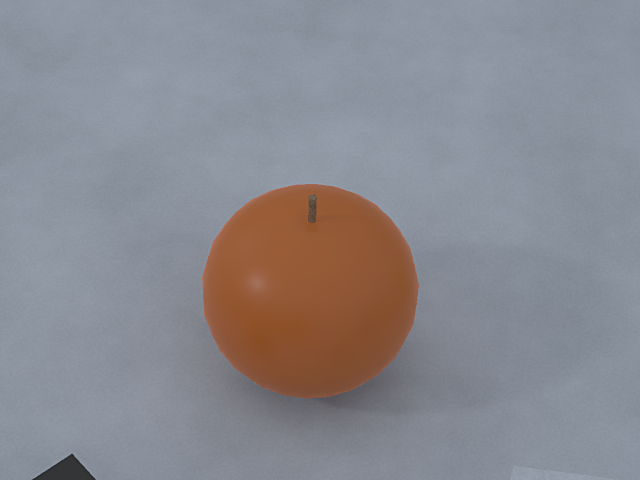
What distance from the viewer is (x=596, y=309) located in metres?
0.50

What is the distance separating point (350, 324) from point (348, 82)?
18.1 cm

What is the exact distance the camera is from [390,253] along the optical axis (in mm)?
440

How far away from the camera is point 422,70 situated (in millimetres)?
592

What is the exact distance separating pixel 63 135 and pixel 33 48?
2.29 inches

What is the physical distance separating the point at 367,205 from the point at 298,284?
4.1cm

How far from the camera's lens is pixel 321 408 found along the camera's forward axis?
0.47m

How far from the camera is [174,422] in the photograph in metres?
0.46

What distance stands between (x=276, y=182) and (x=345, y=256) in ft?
0.39

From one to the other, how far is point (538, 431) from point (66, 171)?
0.688ft

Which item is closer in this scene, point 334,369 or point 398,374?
point 334,369

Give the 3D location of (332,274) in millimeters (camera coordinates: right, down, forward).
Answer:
(4, 11, 428)

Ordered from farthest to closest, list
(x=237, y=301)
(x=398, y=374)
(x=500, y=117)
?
(x=500, y=117), (x=398, y=374), (x=237, y=301)

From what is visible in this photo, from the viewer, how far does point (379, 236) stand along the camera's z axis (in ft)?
1.45

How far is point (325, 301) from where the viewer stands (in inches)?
16.79

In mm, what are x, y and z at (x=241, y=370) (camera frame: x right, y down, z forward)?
(-25, 42, 451)

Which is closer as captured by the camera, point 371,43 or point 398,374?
point 398,374

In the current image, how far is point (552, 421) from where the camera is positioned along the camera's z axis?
46.7cm

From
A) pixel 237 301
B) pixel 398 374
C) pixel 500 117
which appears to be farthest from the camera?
pixel 500 117

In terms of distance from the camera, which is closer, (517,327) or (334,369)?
(334,369)

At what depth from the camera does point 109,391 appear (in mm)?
471

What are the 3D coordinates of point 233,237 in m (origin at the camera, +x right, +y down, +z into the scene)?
(-0.027, -0.001, 0.443)

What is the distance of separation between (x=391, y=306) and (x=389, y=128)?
145 millimetres
